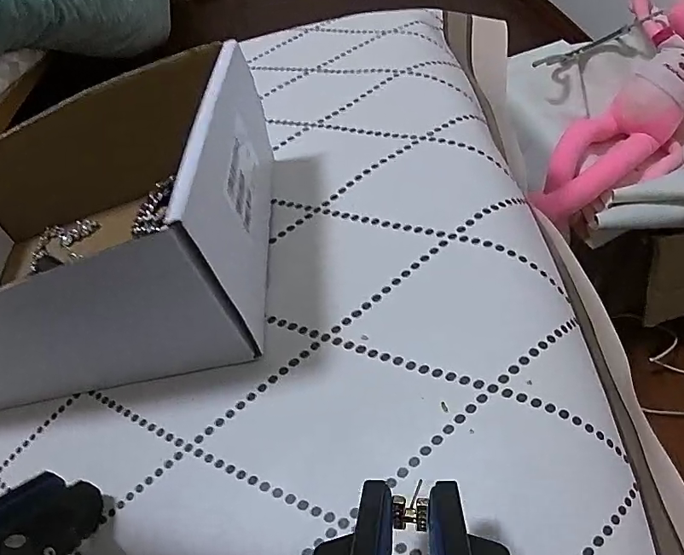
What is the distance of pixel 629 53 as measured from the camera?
660 millimetres

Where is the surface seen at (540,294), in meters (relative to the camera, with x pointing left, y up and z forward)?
(-0.071, -0.005, 0.180)

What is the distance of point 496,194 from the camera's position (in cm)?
21.5

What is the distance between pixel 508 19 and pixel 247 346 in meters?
1.355

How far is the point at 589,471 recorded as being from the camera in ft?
0.449

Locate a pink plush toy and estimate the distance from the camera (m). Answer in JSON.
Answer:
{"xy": [644, 106], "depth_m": 0.571}

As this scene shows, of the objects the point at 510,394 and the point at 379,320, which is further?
the point at 379,320

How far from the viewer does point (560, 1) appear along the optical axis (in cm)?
106.6

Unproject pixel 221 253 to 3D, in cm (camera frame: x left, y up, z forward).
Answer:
(3.7, 0.8, 16.1)

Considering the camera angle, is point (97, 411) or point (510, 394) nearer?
point (510, 394)

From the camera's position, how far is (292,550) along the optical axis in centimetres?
14.2

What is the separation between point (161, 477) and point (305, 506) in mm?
55

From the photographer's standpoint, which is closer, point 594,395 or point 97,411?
point 594,395

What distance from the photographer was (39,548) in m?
0.120

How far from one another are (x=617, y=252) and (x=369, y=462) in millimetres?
465

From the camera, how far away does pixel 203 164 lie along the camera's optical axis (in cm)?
15.6

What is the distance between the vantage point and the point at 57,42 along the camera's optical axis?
833mm

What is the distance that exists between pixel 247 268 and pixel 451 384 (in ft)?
0.267
